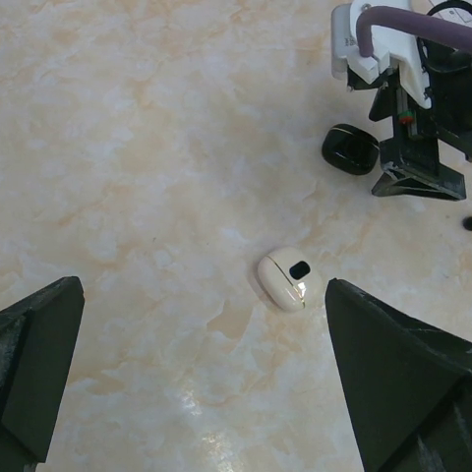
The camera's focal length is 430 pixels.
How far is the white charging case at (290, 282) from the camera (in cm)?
37.1
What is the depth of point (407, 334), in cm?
9.3
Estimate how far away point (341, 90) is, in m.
0.452
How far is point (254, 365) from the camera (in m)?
0.346
